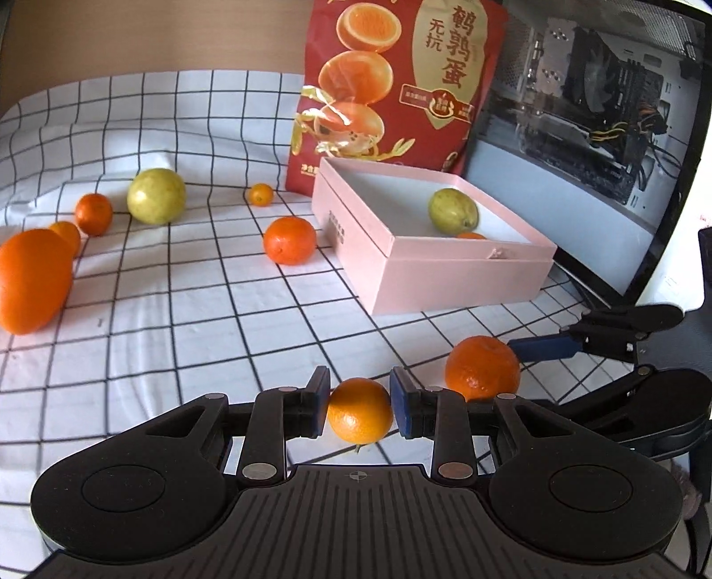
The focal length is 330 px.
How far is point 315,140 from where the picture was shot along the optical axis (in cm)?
39.1

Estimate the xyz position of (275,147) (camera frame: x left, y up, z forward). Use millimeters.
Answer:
(115, 208, 433)

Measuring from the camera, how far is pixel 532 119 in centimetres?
41.8

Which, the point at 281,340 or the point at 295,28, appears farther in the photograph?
the point at 295,28

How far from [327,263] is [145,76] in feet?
1.148

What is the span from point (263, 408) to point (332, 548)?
0.163ft

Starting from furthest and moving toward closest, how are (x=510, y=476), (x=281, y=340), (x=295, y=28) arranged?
(x=295, y=28) > (x=281, y=340) > (x=510, y=476)

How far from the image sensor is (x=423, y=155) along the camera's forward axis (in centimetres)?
41.3

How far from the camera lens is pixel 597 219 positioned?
0.317 metres

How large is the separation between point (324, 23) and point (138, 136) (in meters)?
0.259

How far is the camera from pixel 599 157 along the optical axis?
0.337 meters

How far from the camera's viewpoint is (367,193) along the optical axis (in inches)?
15.92

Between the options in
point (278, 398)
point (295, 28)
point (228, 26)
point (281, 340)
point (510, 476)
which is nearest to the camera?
point (510, 476)

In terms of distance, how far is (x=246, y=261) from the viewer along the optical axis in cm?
28.3

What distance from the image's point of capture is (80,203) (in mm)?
239

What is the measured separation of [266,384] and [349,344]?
0.066 metres

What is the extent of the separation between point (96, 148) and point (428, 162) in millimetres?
428

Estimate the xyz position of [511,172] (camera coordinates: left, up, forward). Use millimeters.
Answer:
(-227, 176, 424)

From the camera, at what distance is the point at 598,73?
0.930 feet

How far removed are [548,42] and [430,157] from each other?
0.265m

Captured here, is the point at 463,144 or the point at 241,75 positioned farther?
the point at 463,144

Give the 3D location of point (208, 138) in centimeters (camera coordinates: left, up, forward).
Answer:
(18.9, 19.7, 36.2)

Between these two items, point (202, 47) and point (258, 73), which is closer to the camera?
point (202, 47)
